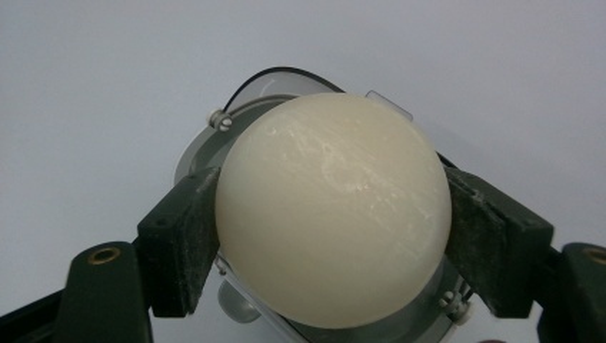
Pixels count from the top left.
### For the spot at (220, 99) and the spot at (375, 290), whose distance to the camera is larger?
(A) the spot at (375, 290)
(B) the spot at (220, 99)
B

### What depth does the camera see the spot at (380, 213) at?
(A) 3.0 in
(B) 6.1 in
(C) 12.3 in
(D) 24.9 in
A

### Tell me the distance from the viewpoint to the spot at (555, 135).
(A) 39.8 in
(B) 12.1 in
(C) 22.0 in
(D) 6.7 in
D

